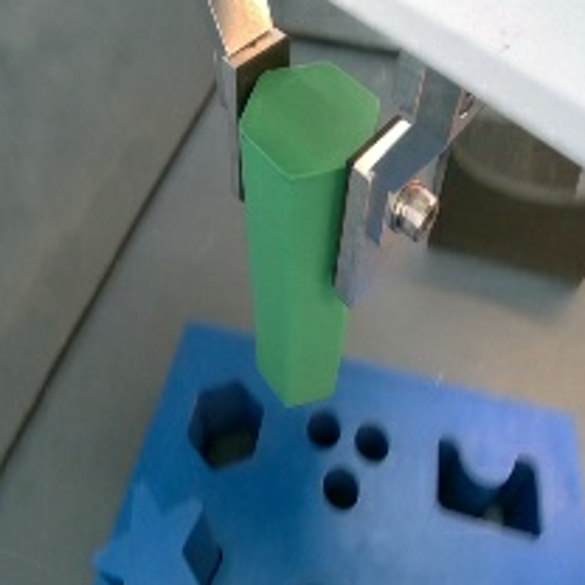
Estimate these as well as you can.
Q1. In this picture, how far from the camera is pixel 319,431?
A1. From where the picture was taken, pixel 319,431 is about 25.8 centimetres away.

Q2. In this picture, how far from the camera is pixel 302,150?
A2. From where the picture was taken, pixel 302,150 is about 12.2 centimetres away.

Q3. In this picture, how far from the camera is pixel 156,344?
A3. From where the picture was taken, pixel 156,344 is about 33.1 centimetres away.

